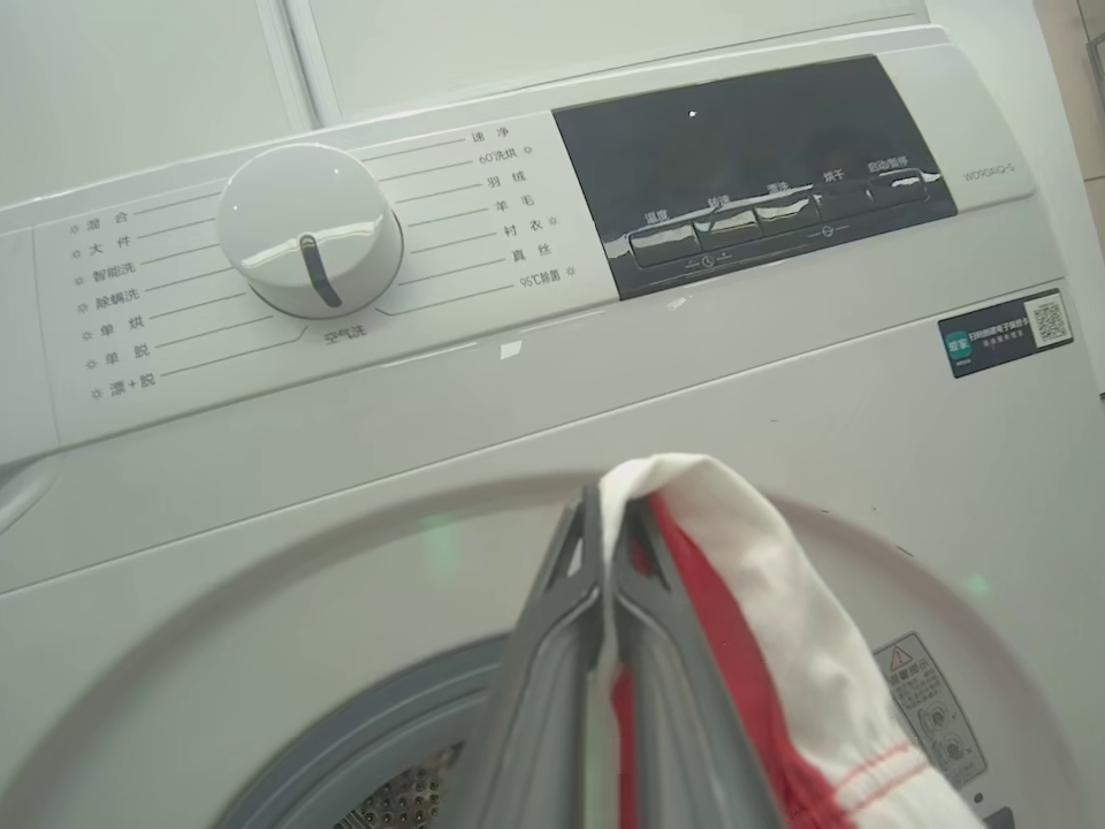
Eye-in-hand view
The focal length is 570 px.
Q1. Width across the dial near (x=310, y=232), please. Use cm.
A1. 4.8

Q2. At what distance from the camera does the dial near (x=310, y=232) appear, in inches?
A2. 6.6

